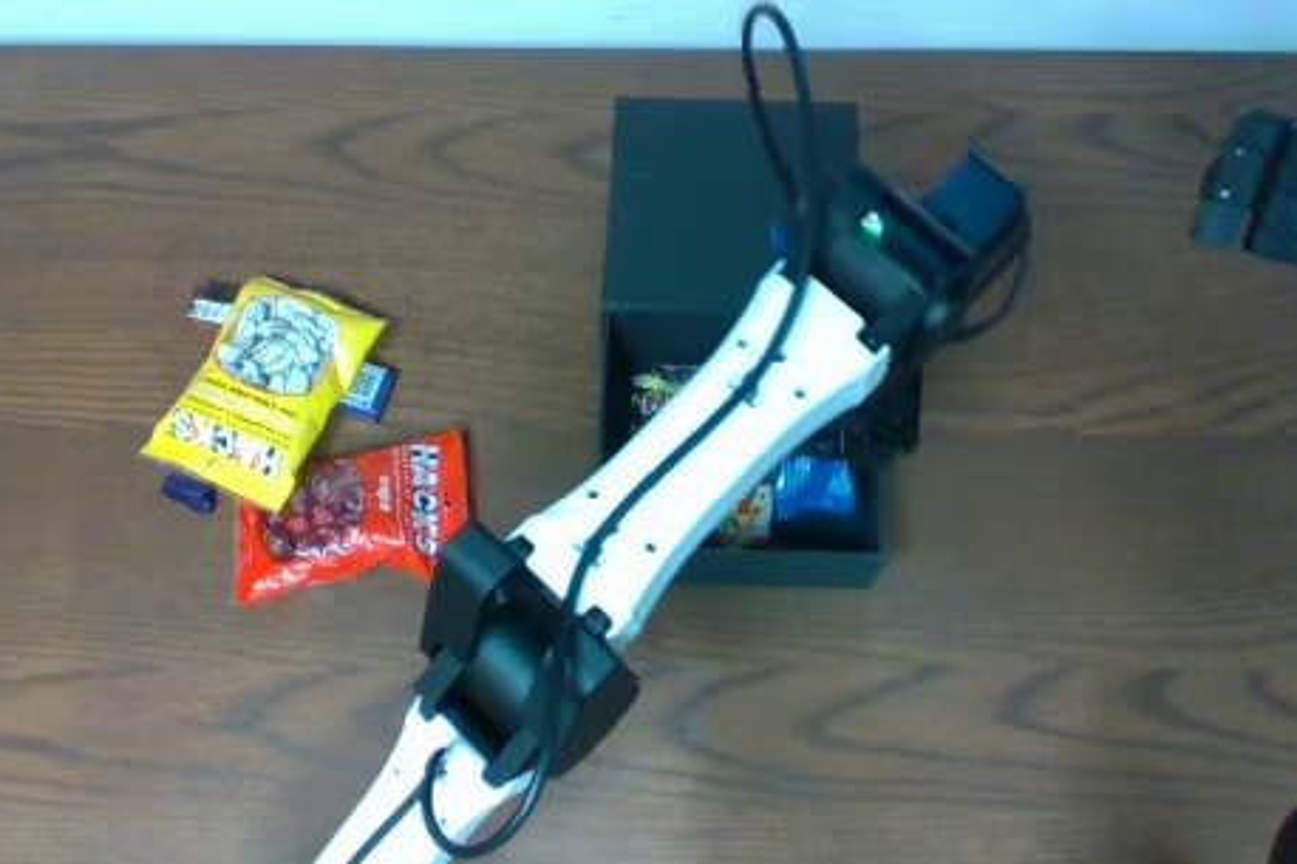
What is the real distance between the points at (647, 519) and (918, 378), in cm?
26.7
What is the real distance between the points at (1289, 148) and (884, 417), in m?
0.242
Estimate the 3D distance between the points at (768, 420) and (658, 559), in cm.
7.6
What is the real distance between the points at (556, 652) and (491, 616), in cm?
7.6
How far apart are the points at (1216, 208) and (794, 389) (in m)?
0.270
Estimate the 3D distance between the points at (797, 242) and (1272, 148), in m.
0.264
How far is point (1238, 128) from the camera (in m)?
0.641
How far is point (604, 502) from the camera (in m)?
0.545
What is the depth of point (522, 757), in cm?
58.8
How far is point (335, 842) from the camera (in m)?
0.642
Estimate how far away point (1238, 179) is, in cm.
64.8
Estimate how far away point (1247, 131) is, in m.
0.641
